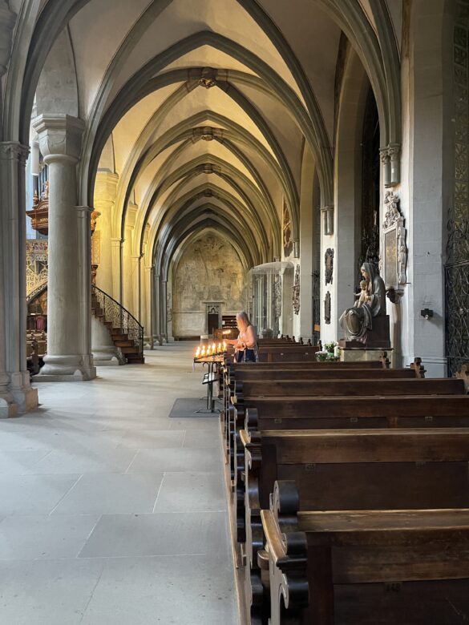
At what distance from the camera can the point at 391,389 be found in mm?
4379

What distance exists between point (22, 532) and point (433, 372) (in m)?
6.10

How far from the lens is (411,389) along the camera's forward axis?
4.32 metres

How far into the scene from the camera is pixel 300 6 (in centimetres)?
1204

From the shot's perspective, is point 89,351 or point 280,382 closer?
point 280,382

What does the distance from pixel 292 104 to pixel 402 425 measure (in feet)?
41.0

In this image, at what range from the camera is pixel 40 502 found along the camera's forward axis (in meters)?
4.08

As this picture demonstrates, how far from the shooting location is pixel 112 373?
1380 cm

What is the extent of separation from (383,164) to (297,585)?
28.6ft

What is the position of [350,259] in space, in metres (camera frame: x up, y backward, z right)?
(1.28, -13.05, 2.79)

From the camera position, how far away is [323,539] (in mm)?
1285

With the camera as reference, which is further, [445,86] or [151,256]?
[151,256]

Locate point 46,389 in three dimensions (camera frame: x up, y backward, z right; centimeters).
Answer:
(-149, -1059, -366)

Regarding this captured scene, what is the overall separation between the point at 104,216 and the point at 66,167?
679cm

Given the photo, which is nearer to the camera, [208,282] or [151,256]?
[151,256]

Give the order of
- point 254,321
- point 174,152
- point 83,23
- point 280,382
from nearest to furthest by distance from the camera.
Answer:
1. point 280,382
2. point 83,23
3. point 174,152
4. point 254,321

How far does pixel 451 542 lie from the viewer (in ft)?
4.32

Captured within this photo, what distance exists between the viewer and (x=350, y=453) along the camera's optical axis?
236 cm

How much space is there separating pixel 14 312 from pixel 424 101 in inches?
269

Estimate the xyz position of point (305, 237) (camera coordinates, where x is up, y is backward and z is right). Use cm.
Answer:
(253, -1833, 238)

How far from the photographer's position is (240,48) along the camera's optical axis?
14.3 m

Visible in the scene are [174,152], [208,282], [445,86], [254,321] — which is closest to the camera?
[445,86]

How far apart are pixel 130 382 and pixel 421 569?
10.9m
